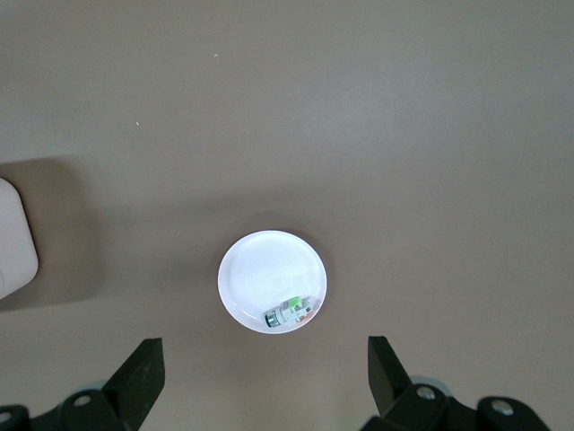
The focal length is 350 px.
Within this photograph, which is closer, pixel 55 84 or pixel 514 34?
pixel 514 34

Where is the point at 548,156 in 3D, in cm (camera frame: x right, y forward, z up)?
(40.9, 54.2, 9.5)

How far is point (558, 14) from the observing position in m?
0.51

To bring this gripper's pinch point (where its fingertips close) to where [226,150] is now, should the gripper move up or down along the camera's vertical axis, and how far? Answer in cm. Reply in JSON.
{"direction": "up", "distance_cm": 16.7}

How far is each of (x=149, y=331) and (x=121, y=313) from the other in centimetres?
5.9

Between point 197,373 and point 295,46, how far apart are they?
59.0 centimetres

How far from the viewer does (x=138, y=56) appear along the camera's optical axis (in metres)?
0.54

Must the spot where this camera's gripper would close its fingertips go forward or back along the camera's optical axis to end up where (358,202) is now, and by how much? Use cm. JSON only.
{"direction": "forward", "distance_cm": 40.5}

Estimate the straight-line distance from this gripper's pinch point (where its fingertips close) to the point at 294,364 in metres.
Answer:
0.51

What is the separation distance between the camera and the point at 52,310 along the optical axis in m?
0.63

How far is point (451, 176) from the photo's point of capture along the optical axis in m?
0.55

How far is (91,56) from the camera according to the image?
544mm

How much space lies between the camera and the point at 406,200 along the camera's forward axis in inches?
22.22

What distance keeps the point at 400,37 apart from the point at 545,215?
1.207ft

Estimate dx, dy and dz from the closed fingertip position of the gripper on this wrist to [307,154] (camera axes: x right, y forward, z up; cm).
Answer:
(4.0, 39.4, 15.9)

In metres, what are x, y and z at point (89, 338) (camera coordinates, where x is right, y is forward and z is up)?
(-0.369, 0.634, -0.225)

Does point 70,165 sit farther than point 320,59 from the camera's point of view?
Yes

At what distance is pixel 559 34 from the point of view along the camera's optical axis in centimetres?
51.0

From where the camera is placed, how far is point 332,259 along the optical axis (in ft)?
1.93

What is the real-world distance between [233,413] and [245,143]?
0.50 metres

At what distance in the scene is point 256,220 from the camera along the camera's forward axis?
22.88 inches

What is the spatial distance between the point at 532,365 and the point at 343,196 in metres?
0.45

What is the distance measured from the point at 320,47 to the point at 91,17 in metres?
0.36

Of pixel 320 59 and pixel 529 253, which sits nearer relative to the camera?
pixel 320 59

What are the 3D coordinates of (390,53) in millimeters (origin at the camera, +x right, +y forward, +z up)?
(154, 525, 249)
